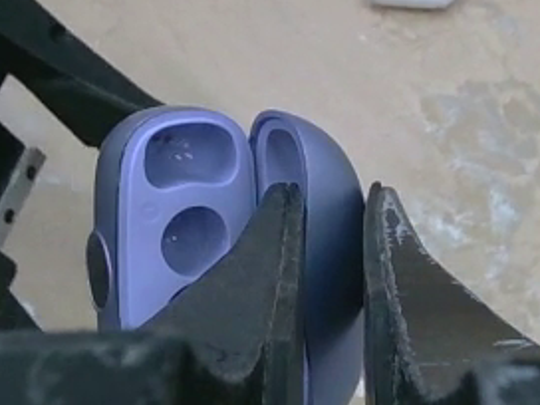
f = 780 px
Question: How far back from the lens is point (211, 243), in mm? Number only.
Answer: 151

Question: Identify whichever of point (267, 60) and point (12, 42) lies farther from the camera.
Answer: point (267, 60)

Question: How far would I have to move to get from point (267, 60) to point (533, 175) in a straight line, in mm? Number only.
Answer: 191

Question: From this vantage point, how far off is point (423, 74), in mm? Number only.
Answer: 503

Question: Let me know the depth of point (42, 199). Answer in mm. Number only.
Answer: 513

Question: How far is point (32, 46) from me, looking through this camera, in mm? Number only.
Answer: 275

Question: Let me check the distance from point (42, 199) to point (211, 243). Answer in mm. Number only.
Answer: 385

